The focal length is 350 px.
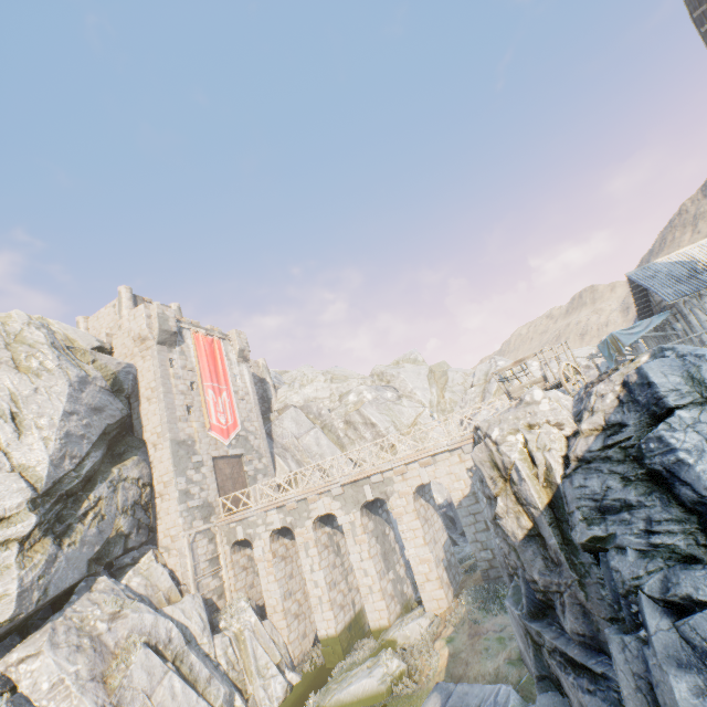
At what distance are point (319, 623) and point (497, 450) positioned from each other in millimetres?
16148

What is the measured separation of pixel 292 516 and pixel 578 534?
16.9 m

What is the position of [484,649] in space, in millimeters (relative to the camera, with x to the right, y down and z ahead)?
(4354, 9829, 11758)

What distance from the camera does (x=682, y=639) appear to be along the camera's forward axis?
170 inches

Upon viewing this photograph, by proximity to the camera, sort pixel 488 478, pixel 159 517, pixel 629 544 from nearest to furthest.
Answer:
1. pixel 629 544
2. pixel 488 478
3. pixel 159 517

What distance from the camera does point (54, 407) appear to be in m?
16.6

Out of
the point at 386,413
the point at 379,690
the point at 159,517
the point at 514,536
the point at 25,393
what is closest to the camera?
the point at 514,536

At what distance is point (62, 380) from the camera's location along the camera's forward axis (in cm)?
1762

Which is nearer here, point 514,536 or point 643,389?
point 643,389

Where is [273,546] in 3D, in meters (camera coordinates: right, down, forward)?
(-4.62, 11.12, 20.39)

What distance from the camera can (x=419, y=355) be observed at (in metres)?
44.8

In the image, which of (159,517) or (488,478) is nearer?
(488,478)

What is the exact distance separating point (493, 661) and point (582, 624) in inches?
263

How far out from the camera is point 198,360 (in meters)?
26.0

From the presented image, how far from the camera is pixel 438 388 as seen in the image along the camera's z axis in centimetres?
4053

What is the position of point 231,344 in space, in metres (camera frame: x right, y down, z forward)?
(-10.47, -0.81, 30.33)

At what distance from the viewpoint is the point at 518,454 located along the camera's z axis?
24.9ft

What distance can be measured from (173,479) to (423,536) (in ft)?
47.4

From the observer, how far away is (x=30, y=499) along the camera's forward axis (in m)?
13.9

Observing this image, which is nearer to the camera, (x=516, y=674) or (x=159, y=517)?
(x=516, y=674)

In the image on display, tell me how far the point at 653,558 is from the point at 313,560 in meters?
17.4

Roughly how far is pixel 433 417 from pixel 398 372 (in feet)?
24.7

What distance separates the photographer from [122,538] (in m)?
17.9
